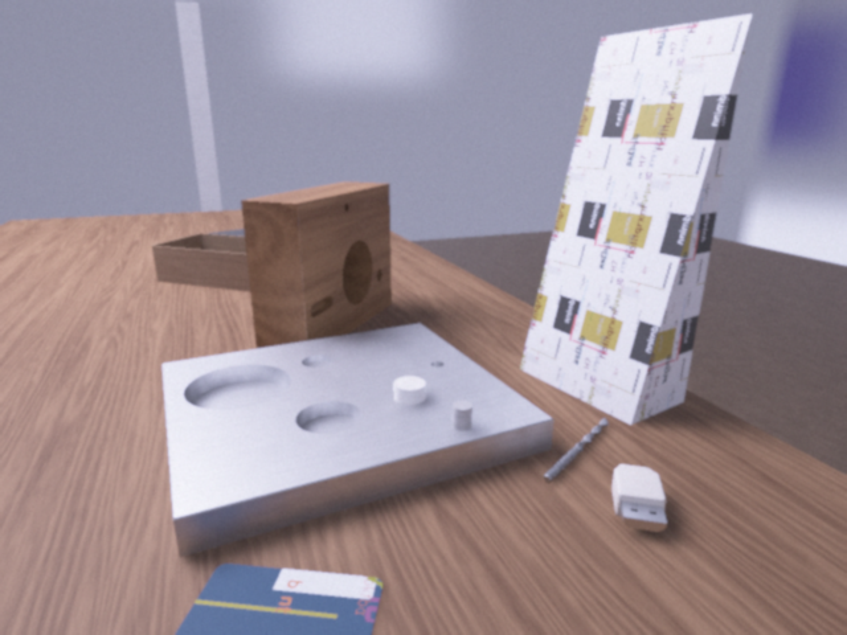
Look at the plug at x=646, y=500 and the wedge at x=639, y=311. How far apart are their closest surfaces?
4.9cm

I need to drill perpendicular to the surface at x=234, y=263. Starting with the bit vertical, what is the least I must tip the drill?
90°

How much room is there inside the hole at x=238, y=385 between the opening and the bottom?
1.0cm

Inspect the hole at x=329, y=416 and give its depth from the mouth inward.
0.7cm

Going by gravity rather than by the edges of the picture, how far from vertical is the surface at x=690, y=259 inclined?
0°

